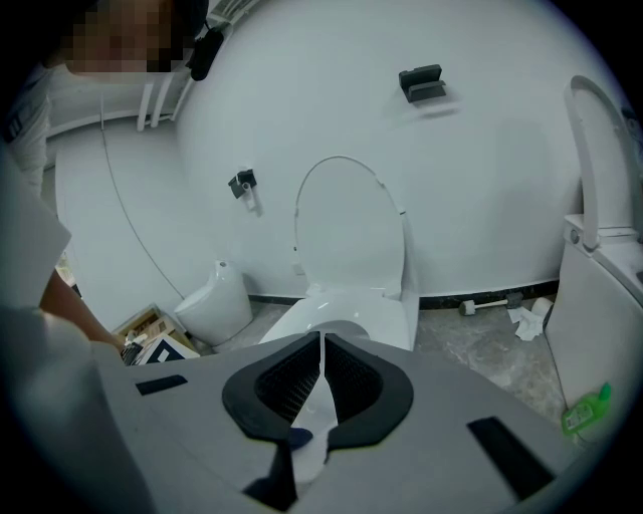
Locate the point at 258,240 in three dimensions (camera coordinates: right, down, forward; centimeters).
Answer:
(-50.8, -15.1, 113.1)

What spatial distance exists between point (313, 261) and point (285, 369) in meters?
0.47

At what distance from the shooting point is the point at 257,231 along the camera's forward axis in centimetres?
109.2

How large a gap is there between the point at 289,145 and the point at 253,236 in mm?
723

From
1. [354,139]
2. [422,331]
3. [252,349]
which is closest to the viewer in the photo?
[252,349]

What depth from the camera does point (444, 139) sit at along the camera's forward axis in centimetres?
40.9

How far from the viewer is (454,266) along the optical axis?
0.60m

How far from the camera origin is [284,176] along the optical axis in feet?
2.61

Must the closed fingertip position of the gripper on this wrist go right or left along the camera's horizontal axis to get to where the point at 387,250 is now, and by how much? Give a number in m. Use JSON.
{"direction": "right", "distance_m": 0.179}

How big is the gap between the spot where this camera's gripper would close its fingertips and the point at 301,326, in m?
0.31

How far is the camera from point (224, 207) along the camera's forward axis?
1164mm

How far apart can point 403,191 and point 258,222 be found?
944mm

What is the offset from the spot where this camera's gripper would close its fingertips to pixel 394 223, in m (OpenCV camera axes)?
(0.189, -0.147, 0.260)

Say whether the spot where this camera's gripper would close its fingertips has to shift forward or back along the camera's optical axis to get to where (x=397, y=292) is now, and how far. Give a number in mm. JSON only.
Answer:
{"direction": "forward", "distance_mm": 257}

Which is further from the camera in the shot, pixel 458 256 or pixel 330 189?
pixel 458 256

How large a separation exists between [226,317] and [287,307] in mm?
519

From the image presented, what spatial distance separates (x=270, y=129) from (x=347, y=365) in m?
1.07

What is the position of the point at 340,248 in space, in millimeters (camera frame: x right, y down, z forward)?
(51, -35, 473)

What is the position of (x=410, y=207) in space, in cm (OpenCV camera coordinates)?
(37.9, -23.0, 59.4)

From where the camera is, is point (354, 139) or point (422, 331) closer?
point (354, 139)

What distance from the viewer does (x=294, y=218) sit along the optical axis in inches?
20.67

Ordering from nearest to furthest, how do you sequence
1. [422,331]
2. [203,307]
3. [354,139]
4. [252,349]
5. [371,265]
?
[252,349] < [371,265] < [354,139] < [422,331] < [203,307]

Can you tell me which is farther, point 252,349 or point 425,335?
point 425,335

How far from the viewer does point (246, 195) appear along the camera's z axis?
36.61 inches

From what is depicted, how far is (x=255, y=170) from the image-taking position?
864mm

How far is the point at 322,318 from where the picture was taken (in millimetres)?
400

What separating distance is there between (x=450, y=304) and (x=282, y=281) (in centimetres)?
115.8
